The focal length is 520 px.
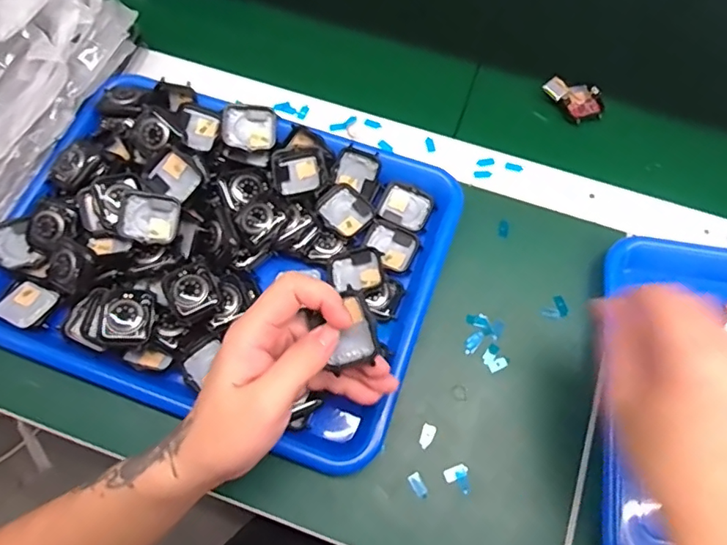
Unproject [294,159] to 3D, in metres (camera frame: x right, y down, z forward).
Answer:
(-0.056, -0.092, 0.427)

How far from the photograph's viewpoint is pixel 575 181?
1.476 feet

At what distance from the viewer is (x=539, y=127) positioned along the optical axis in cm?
49.7

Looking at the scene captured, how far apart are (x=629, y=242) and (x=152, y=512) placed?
1.242ft

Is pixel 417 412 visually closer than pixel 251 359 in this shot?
No

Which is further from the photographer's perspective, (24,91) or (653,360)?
(24,91)

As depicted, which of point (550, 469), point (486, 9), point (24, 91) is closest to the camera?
point (550, 469)

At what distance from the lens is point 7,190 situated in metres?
0.411

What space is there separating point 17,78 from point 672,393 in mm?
485

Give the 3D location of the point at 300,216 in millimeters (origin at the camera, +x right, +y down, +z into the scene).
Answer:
(-49, -44, 410)

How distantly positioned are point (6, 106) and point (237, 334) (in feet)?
0.897

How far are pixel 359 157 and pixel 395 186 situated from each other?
0.039 meters

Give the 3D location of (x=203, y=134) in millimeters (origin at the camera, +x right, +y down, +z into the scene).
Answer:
(-134, -116, 444)

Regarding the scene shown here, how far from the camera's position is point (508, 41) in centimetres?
117.4

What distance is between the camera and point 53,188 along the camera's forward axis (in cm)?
42.7

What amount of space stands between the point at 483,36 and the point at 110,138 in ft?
3.247

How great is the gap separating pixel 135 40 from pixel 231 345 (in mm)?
350

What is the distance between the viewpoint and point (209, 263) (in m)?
0.402

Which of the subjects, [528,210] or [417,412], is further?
[528,210]

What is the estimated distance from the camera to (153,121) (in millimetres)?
420

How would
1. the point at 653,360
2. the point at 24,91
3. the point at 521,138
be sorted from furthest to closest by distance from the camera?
the point at 521,138
the point at 24,91
the point at 653,360

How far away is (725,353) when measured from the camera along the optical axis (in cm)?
25.1

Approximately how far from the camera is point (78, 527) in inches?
12.29
